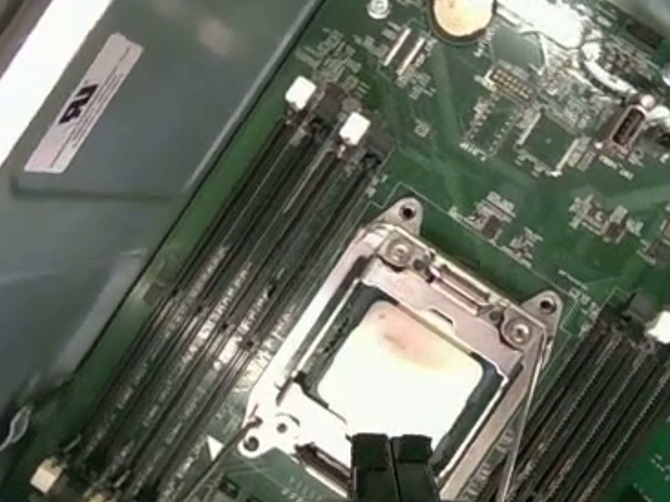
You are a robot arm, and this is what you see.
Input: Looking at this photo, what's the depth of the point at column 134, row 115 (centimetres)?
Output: About 16.1 cm.
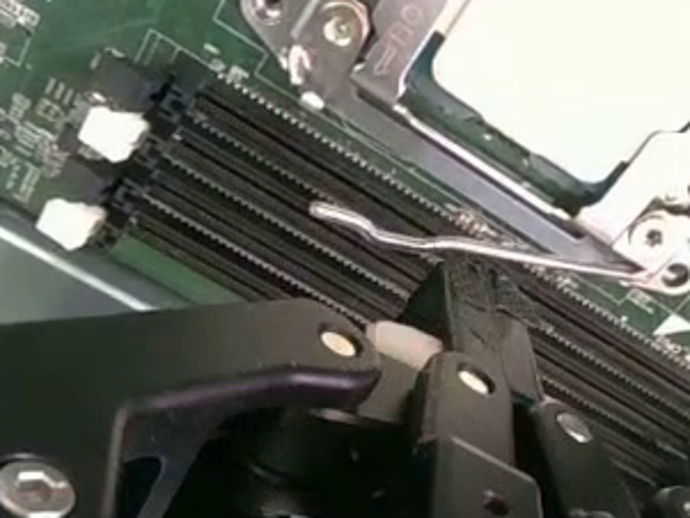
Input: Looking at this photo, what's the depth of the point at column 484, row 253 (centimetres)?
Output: About 18.0 cm.
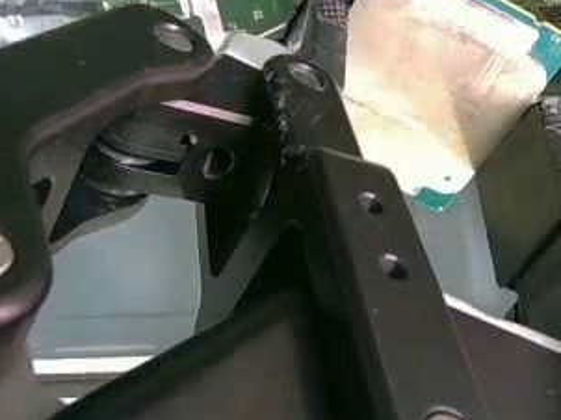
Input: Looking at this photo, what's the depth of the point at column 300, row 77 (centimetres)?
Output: About 11.4 cm.
